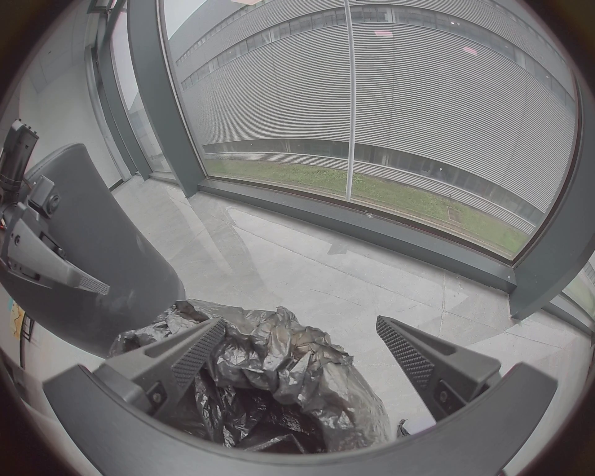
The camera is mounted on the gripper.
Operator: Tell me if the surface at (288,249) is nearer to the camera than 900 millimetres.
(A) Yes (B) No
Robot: A
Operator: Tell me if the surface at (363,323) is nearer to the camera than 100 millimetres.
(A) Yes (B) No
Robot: B
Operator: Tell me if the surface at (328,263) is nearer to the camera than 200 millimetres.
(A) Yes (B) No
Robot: B
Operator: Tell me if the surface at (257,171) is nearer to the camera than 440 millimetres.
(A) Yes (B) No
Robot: B
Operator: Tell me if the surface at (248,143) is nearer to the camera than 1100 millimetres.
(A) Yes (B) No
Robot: A
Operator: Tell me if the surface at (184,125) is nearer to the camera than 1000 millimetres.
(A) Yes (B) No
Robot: A
